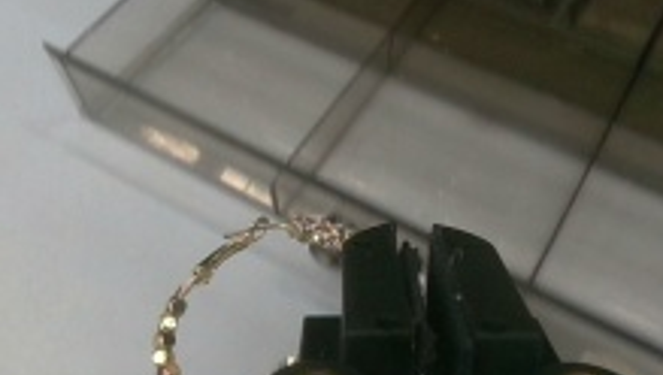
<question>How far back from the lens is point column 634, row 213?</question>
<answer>I'd say 0.193 m.</answer>
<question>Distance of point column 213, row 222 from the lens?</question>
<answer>The camera is 0.194 m from point column 213, row 222.</answer>
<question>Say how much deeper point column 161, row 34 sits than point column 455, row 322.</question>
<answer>Something like 0.158 m.</answer>
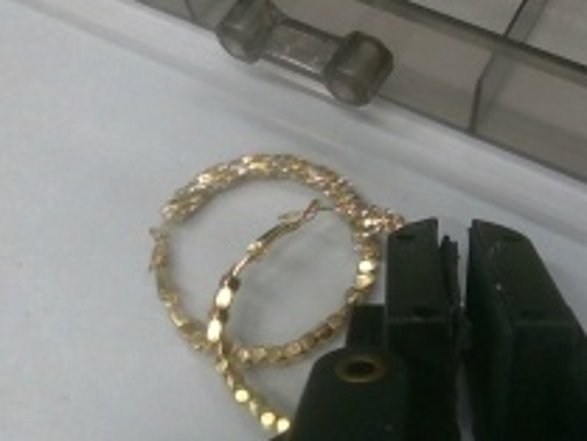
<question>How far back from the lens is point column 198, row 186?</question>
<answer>I'd say 0.132 m.</answer>
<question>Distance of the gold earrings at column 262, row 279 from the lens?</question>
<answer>The camera is 0.119 m from the gold earrings at column 262, row 279.</answer>
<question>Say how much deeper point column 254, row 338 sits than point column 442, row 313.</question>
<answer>Something like 0.043 m.</answer>
